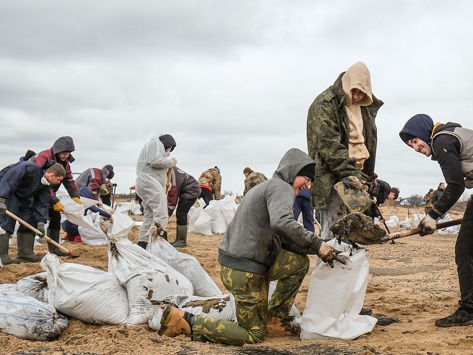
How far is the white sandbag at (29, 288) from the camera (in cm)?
385.9
